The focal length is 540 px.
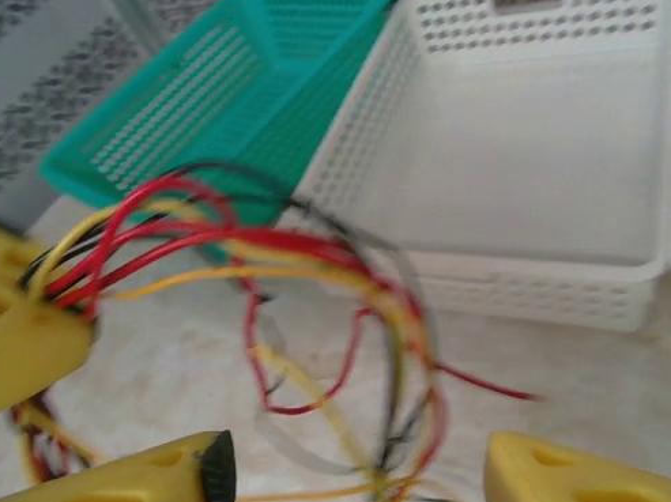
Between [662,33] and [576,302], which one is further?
[662,33]

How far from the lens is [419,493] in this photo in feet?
1.064

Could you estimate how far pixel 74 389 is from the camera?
1.621 ft

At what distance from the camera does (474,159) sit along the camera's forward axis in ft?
1.578

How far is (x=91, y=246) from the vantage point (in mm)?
152

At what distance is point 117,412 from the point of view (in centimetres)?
45.7

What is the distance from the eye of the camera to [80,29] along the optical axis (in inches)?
31.28

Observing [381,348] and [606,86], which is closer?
[381,348]

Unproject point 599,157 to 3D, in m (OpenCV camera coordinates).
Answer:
(0.216, -0.077, 0.428)

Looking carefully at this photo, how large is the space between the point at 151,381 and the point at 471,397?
27.4 centimetres

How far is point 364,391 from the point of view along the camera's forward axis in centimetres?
38.3

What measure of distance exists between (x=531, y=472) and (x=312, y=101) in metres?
0.462

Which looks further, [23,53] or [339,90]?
[23,53]

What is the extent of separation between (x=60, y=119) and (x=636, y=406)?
2.644ft

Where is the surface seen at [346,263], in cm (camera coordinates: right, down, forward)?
(0.3, 0.3, 14.8)

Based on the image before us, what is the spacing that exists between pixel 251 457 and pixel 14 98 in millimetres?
625

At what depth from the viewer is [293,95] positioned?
46.6cm

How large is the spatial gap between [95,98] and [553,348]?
2.503ft

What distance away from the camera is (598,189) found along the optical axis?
409mm

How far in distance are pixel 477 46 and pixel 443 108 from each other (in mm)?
81

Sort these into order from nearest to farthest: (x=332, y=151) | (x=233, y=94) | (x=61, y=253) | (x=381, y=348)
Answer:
1. (x=61, y=253)
2. (x=381, y=348)
3. (x=332, y=151)
4. (x=233, y=94)

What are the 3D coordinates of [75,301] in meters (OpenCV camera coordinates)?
(-0.076, 0.015, 0.159)

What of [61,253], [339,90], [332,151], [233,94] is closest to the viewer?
[61,253]
